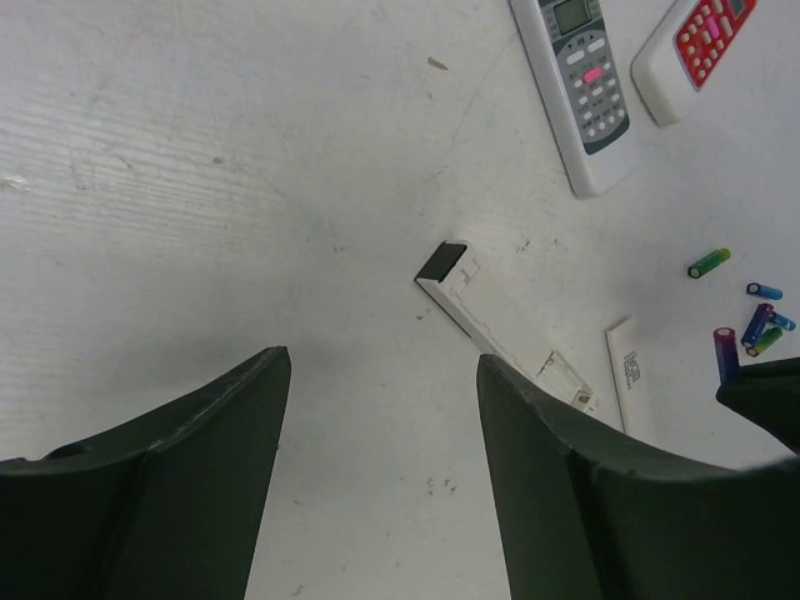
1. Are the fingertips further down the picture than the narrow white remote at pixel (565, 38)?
yep
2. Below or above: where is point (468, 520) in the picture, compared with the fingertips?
below
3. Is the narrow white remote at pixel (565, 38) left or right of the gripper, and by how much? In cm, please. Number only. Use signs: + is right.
+9.4
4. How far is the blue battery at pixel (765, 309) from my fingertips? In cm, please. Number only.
43.4
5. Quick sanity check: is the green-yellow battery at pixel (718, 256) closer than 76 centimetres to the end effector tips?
yep
